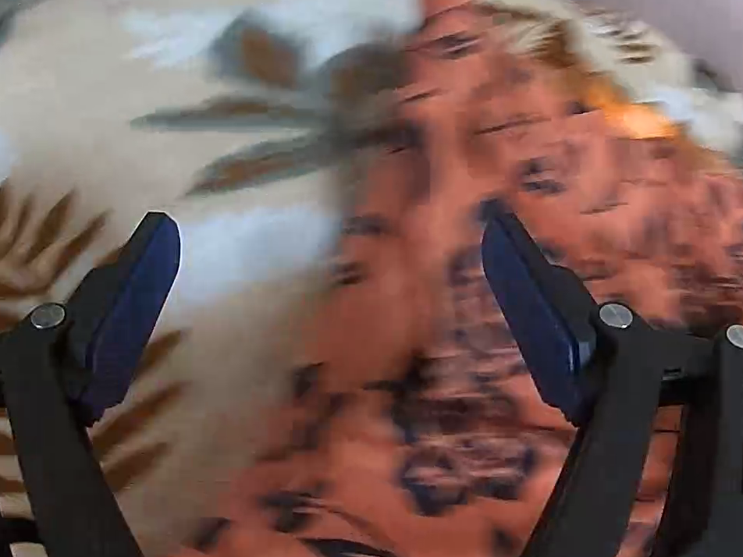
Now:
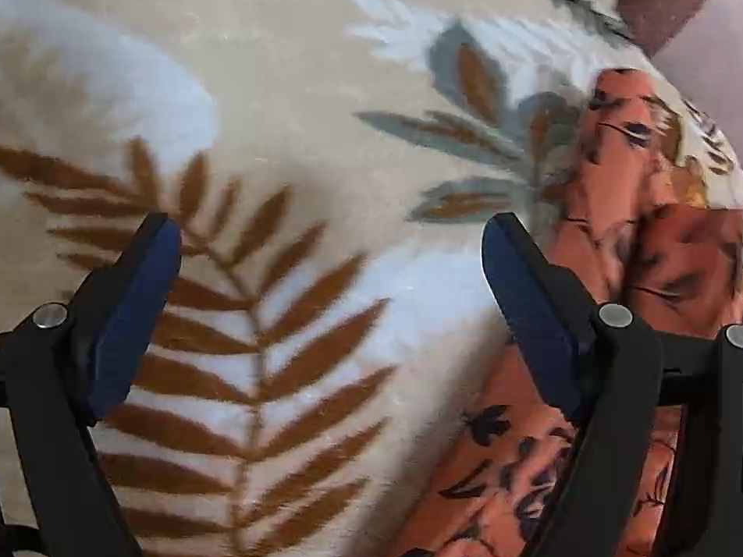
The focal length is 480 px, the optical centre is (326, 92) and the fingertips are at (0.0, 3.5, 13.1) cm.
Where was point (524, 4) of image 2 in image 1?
out of view
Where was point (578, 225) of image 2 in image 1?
[404, 156]
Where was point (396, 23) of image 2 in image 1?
[176, 34]
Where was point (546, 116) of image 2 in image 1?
[359, 67]
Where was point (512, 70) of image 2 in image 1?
[314, 36]
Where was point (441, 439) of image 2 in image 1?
[256, 401]
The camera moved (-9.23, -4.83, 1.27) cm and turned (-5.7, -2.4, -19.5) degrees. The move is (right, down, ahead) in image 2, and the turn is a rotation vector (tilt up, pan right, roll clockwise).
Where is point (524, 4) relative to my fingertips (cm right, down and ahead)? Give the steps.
In image 1: out of view, so can't triangulate
Depth: about 32.0 cm
Right of the camera: about 14.3 cm
Down from the camera: about -6.3 cm
From the fingertips = (right, down, depth) - fingertips = (14.3, -6.3, 32.0) - (0.0, 3.5, 13.1) = (14.3, -9.8, 18.9) cm
Between the fingers? no
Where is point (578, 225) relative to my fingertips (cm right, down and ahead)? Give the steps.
In image 1: (404, 156)
Lens distortion: too large to triangulate
Depth: about 19.6 cm
Right of the camera: about 11.8 cm
Down from the camera: about 6.2 cm
From the fingertips = (right, down, depth) - fingertips = (11.8, 6.2, 19.6) - (0.0, 3.5, 13.1) = (11.8, 2.7, 6.5) cm
Between the fingers? no
